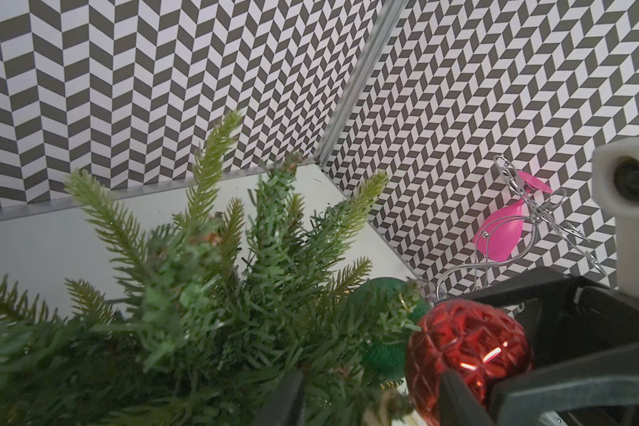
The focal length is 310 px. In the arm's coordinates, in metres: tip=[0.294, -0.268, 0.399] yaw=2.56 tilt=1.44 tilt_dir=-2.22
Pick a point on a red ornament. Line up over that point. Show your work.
Red ornament: pixel (471, 339)
Spot straight below the gripper: (316, 415)
Error right in the image ≈ 0.046 m
Error up in the image ≈ 0.021 m
Image right, in the arm's axes = (cos(yaw), sin(yaw)) = (cos(2.56), sin(2.56)) = (-0.836, 0.549)
Image up, in the arm's axes = (-sin(yaw), cos(yaw)) = (-0.549, -0.836)
Move = error right · image right + error up · image up = 0.046 · (-0.836, 0.549) + 0.021 · (-0.549, -0.836) = (-0.050, 0.008) m
Target = tip + move = (0.294, -0.268) + (-0.050, 0.008) = (0.244, -0.260) m
Length of the move = √((-0.050)² + 0.008²) = 0.051 m
Already lined up (within 0.02 m)? 0.051 ≥ 0.02, so no
